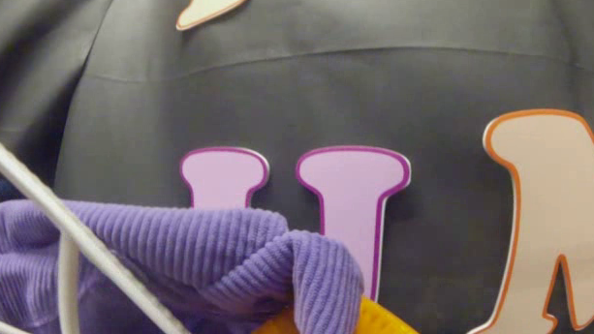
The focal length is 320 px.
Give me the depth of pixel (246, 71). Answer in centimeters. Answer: 41.1 cm.
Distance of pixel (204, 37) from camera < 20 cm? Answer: No.
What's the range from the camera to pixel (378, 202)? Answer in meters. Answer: 0.312 m.
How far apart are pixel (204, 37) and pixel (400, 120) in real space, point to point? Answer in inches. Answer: 14.1 in.
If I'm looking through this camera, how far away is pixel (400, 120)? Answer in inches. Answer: 12.4 in.
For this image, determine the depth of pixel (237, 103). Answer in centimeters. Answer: 40.9 cm.
